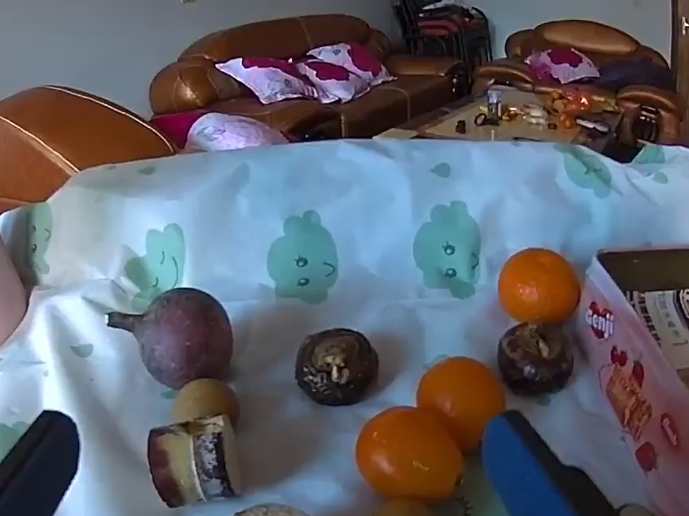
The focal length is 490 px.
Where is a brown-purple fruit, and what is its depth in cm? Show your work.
Location: (184, 329)
Edge pixels: (141, 355), (229, 321)
Span in pixels = √((229 - 141)² + (355 - 321)²) = 94 px
True span ≈ 4.4 cm
Depth = focal length · true span / span in pixels = 490 · 4.4 / 94 = 22.9 cm
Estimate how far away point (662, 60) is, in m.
2.573
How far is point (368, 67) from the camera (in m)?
2.879
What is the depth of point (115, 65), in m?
2.313
